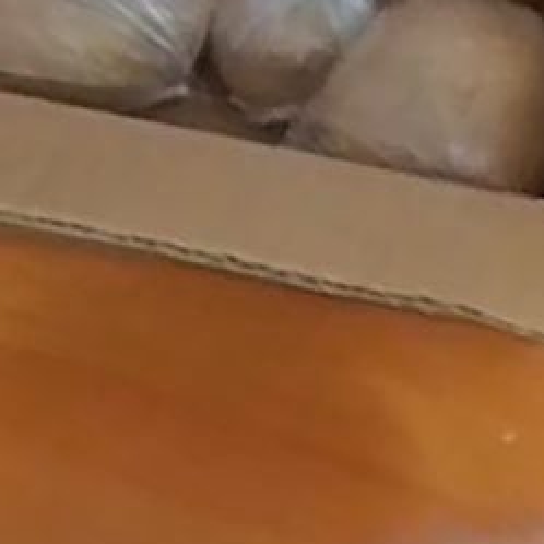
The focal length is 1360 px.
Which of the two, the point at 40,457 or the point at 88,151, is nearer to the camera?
the point at 88,151

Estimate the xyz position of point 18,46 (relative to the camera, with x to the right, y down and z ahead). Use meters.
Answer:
(-0.064, -0.057, 0.349)

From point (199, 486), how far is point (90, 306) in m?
0.058

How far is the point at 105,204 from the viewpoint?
27.2 centimetres

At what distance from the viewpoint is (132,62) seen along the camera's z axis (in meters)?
0.364

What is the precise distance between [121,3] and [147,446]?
11.7 centimetres

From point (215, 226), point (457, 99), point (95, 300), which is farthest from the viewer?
point (95, 300)

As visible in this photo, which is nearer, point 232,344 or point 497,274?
point 497,274

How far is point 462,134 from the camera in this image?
1.075 feet

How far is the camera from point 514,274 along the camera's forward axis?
0.269 m

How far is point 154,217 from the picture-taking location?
0.883 feet

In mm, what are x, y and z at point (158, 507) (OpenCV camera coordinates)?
(-29, 59, 343)

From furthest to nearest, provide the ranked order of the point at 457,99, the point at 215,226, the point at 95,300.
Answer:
the point at 95,300 → the point at 457,99 → the point at 215,226

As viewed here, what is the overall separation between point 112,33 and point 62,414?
0.331ft

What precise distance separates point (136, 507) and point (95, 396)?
3.3 centimetres

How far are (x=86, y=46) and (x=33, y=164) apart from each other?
84 millimetres

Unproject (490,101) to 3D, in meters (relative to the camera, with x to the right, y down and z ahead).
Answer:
(0.054, -0.042, 0.332)

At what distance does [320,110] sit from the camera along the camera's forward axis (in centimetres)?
35.1

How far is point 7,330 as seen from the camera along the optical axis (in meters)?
0.369

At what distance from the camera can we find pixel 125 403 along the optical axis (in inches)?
13.95

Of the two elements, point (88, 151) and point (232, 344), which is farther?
point (232, 344)

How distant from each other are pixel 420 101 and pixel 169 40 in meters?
0.075

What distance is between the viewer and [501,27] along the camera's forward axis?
0.340 meters
